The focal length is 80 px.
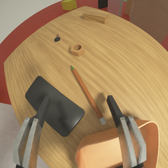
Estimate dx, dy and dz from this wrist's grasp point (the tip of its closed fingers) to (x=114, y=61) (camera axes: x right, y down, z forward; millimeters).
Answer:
(84, -83, 45)

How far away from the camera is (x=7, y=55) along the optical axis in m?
1.488

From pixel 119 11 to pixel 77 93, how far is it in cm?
166.5

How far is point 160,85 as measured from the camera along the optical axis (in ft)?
0.502

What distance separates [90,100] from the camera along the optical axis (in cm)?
15.3

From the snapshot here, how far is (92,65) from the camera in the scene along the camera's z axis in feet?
0.613

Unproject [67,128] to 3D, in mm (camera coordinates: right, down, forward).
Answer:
(-30, 88, 140)

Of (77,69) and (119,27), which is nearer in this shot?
(77,69)

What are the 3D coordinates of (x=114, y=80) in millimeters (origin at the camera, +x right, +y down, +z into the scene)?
(67, -9, 171)

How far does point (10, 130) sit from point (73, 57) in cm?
57.6

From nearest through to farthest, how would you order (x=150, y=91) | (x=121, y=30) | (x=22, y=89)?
(x=150, y=91) < (x=22, y=89) < (x=121, y=30)

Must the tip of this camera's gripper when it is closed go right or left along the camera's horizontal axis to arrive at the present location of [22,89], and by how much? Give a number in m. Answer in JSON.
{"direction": "left", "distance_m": 0.166}

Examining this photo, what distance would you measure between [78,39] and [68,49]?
4.9cm

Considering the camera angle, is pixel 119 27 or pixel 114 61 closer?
pixel 114 61

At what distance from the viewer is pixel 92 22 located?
24.7cm

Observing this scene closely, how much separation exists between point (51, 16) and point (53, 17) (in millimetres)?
168

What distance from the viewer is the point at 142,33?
0.216 metres

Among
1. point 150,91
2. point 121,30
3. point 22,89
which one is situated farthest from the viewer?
point 121,30

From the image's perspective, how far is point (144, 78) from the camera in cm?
16.5

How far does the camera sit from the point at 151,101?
0.146 m

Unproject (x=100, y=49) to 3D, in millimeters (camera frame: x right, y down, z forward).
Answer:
(44, -90, 200)

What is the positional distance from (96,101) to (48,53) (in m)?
0.189

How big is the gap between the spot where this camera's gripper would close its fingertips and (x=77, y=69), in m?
0.076

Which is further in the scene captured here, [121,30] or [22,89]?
[121,30]

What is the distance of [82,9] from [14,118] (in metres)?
0.844

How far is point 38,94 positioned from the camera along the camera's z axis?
0.168 m
